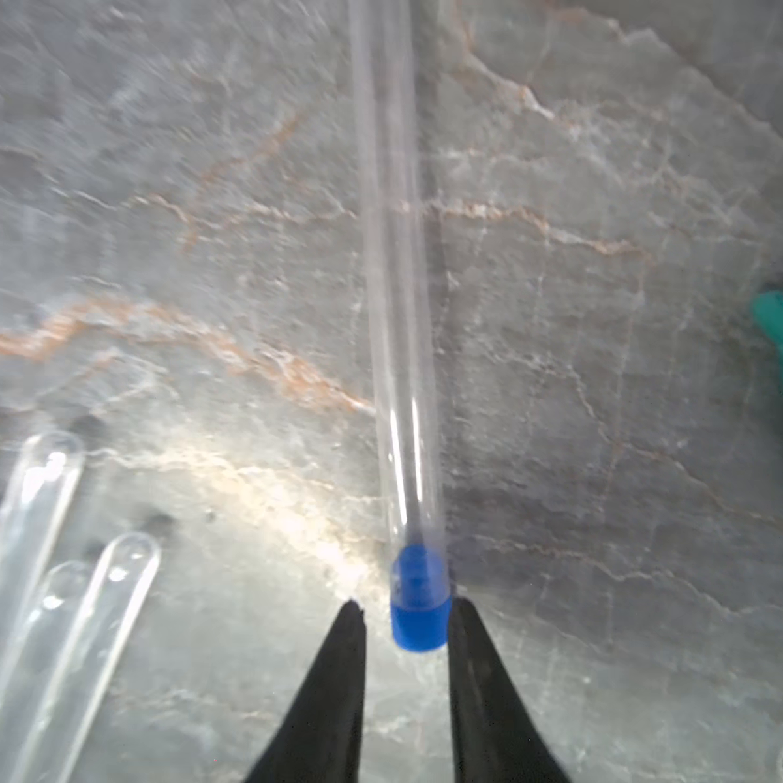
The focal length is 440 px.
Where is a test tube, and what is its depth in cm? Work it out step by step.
Location: (383, 88)
Opposite edges: (370, 326), (430, 322)
Apparent span = sqrt((430 - 370)**2 + (326 - 322)**2) = 60 px
Real span ~ 1.6 cm
Depth = focal length * real span / apparent span = 440 * 1.6 / 60 = 11.7 cm
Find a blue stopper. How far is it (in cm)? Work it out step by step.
Location: (427, 613)
Opposite edges: (392, 597), (450, 599)
Apparent span = sqrt((450 - 392)**2 + (599 - 597)**2) = 58 px
Real span ~ 1.4 cm
Depth = focal length * real span / apparent span = 440 * 1.4 / 58 = 10.6 cm
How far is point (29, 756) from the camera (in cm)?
14.3
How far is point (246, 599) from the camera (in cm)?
12.7
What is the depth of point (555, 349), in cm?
10.7
